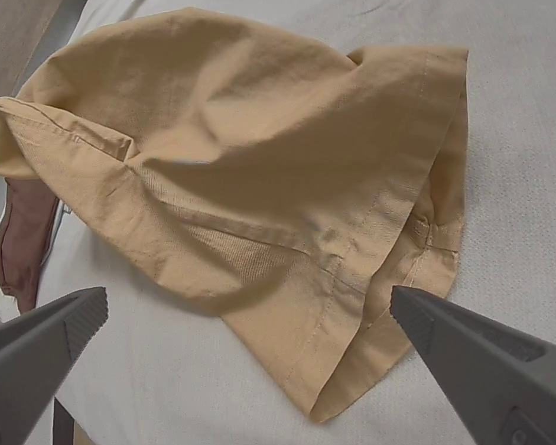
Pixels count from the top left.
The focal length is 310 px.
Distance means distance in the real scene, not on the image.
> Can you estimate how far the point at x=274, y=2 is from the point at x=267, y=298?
I get 28.8 cm.
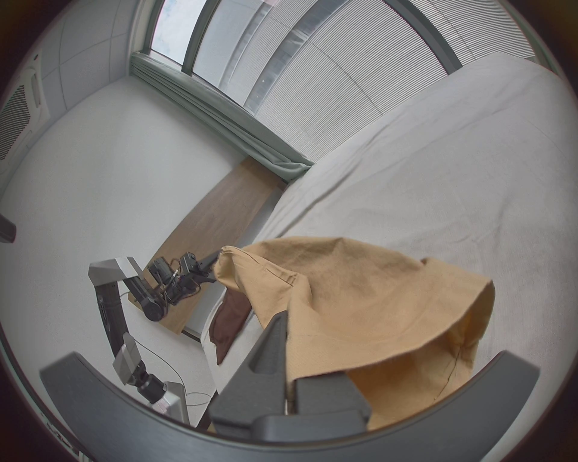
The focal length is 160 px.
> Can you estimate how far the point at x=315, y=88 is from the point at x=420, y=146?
I get 94.9 cm.
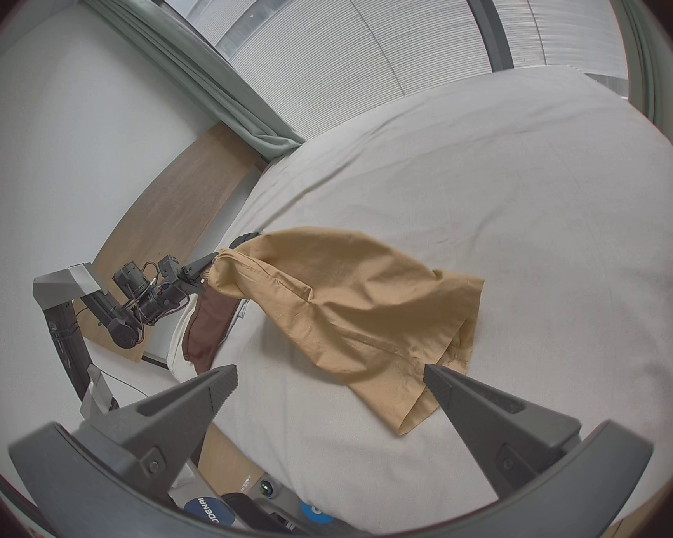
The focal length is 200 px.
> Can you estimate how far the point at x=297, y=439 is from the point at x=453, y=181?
I get 56.7 cm.
